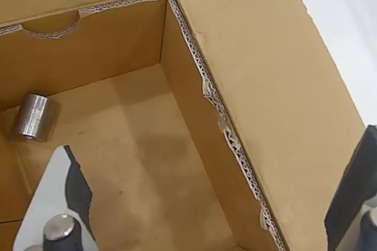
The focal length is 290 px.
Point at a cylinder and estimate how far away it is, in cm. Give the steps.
Pixel: (34, 117)
Endpoints: (28, 140), (44, 96)
Apparent size = √((44 − 28)² + (140 − 96)²) = 47 px
Real size ≈ 5.5 cm
Distance from the camera = focal length × real size / apparent size = 290 × 5.5 / 47 = 33.9 cm
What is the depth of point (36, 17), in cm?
24.3
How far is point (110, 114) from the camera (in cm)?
39.6
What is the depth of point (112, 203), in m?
0.369
